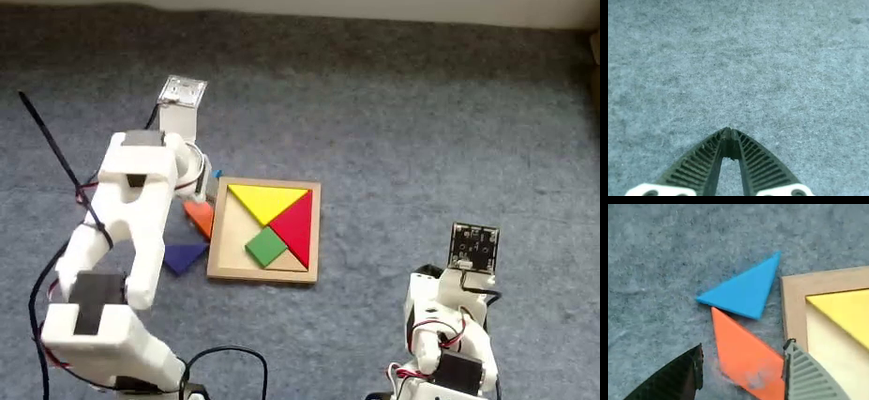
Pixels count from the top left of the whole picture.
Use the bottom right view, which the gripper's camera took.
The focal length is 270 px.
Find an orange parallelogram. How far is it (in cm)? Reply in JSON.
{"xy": [750, 364], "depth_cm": 14.0}
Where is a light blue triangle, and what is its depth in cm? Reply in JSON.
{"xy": [744, 290], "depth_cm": 13.2}
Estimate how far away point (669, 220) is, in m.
0.135
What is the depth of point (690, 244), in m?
0.137
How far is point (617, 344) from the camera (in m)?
0.152
